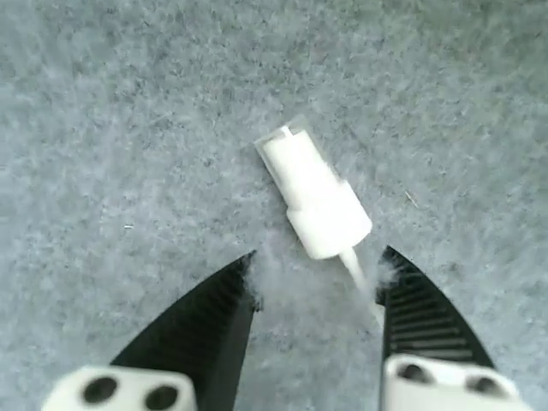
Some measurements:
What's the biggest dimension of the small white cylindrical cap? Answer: 4.4 centimeters
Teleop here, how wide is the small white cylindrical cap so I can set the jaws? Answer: 1.8 centimeters
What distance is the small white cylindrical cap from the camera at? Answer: 12.1 centimeters
